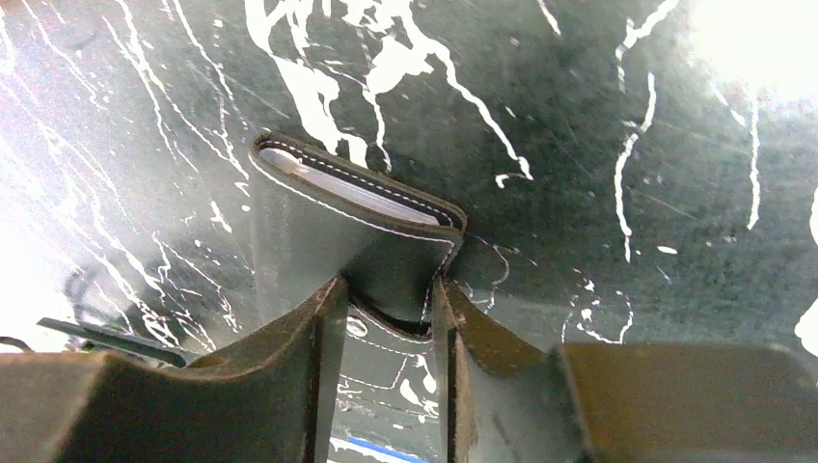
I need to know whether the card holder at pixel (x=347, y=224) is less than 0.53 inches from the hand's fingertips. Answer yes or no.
No
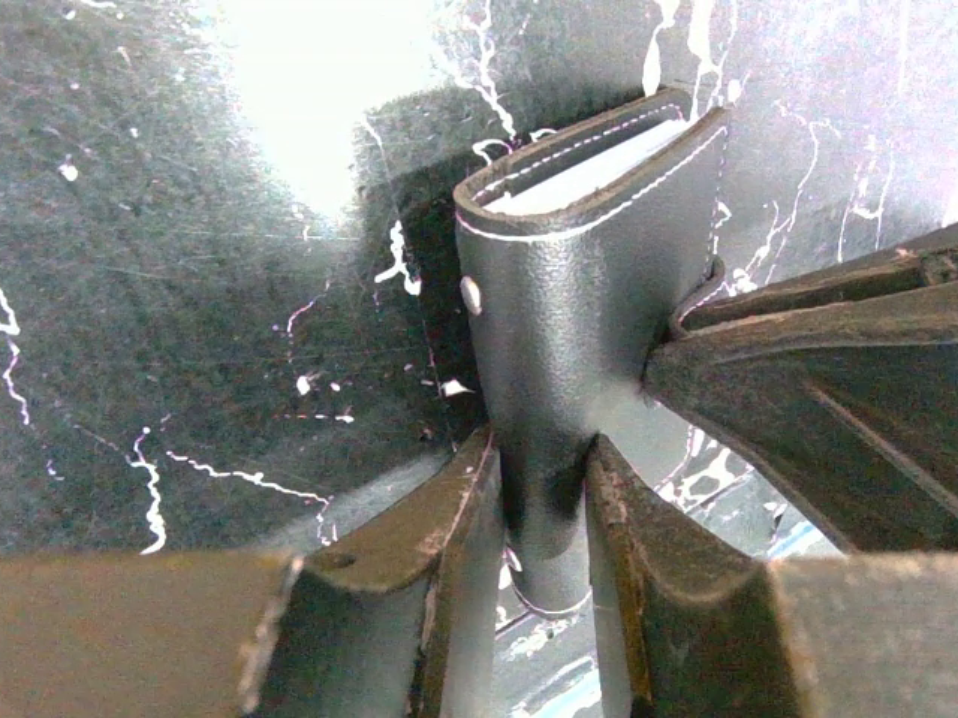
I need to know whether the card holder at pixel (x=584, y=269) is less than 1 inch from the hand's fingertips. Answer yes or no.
No
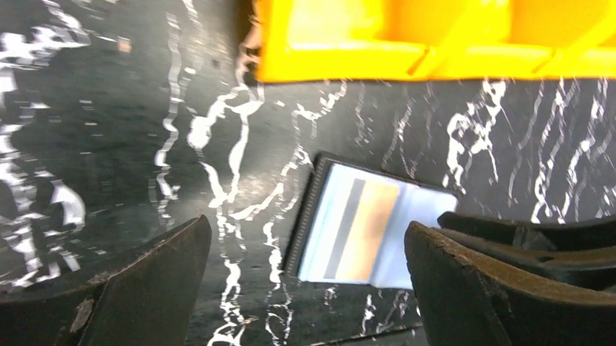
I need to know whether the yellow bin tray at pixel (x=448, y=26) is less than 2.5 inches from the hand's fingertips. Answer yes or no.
No
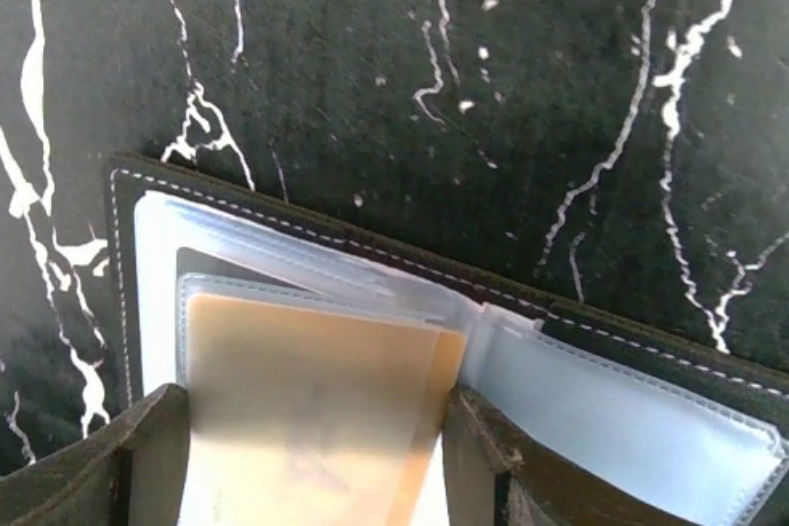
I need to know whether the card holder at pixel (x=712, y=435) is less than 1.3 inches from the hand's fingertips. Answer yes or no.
No
